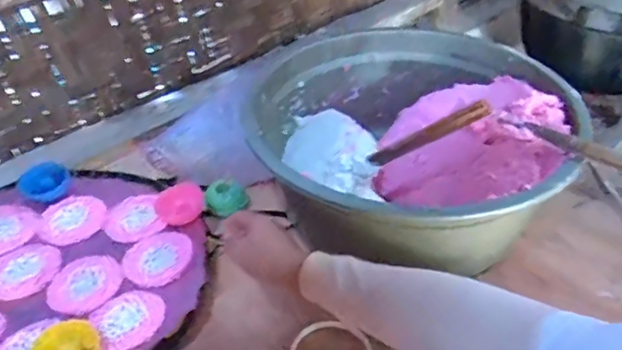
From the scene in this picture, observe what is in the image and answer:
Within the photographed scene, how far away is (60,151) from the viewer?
90.7 centimetres

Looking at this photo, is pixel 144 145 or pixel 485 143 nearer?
pixel 485 143

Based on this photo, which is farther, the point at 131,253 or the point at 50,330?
the point at 131,253

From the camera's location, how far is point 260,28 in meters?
1.12

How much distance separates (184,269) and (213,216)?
0.13 metres

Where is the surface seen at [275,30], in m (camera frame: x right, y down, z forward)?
(-0.072, -0.306, 1.155)

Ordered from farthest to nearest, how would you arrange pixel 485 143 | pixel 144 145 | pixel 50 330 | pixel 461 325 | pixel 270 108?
pixel 144 145
pixel 270 108
pixel 485 143
pixel 50 330
pixel 461 325

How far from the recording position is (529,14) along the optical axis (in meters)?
1.18

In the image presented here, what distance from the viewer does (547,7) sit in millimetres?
1113

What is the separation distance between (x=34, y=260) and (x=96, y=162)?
0.24 meters

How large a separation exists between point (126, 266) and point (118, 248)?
0.136ft

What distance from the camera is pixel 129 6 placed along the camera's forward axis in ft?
3.07

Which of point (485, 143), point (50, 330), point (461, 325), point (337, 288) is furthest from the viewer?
point (485, 143)

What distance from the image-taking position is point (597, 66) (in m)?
1.14

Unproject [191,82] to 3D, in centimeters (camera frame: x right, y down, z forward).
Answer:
(-23.9, -18.4, 109.5)

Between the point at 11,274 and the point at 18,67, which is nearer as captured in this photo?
the point at 11,274

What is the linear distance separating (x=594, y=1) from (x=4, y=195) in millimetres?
1111

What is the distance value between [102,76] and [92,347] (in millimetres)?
576

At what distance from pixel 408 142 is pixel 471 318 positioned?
0.871ft

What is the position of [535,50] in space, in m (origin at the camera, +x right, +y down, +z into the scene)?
(0.546, -0.299, 1.233)

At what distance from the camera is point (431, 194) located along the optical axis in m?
0.70

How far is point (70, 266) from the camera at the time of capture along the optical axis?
0.63m

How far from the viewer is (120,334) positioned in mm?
535
